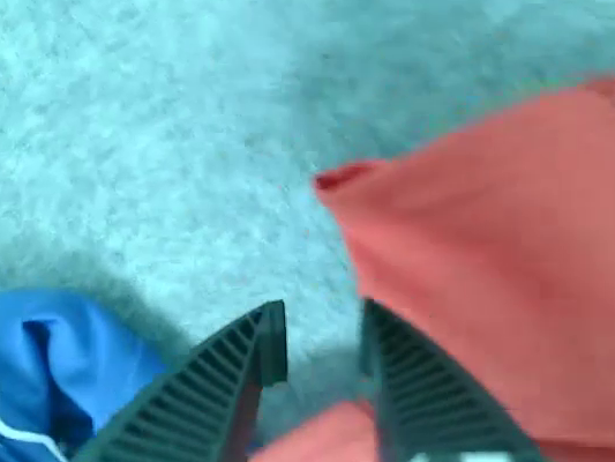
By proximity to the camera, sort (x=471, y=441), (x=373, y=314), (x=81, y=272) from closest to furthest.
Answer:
(x=471, y=441) < (x=373, y=314) < (x=81, y=272)

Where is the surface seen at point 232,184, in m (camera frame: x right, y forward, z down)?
(-0.029, 0.199, -0.018)

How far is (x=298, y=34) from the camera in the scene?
0.623 ft

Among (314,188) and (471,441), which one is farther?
(314,188)

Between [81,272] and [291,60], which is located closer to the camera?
[291,60]

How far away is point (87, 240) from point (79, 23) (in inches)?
3.31

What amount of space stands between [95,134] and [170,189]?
0.037 m

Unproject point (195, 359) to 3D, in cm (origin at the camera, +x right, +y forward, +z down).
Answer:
(-2.3, 10.6, 2.6)

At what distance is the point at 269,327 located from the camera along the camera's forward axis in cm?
11.9

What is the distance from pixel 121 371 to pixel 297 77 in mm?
124

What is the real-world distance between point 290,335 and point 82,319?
0.076m

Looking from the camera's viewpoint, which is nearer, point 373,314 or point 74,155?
point 373,314

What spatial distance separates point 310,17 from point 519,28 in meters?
0.073

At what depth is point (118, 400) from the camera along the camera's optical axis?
187 millimetres

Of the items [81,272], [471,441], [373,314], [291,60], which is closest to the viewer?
[471,441]

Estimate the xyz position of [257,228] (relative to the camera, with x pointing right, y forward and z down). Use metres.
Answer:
(-0.019, 0.199, -0.001)

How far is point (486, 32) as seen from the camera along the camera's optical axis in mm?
180

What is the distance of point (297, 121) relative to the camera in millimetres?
193

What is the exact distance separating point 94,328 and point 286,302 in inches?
2.77

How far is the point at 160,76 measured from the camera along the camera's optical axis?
7.84 inches

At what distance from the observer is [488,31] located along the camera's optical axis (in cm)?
18.0

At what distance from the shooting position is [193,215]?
203 millimetres

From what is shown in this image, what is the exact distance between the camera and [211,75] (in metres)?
0.196
